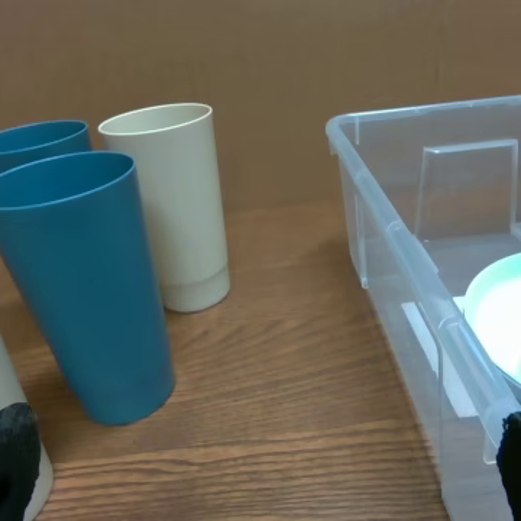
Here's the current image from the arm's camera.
In the comparison of the blue cup at (58, 207) and the container at (485, 180), the gripper's nearest is the blue cup.
